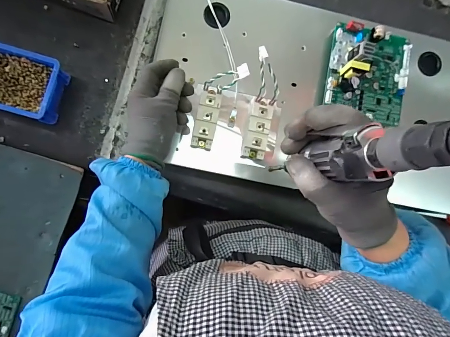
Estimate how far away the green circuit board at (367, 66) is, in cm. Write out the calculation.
Edges: (382, 25), (366, 115)
True size ≈ 14.2 cm
Size in the image = √((382 − 366)² + (115 − 25)²) = 91 px
Focal length ≈ 290 px
Depth = focal length × true size ÷ size in the image = 290 × 14.2 ÷ 91 = 45.3 cm
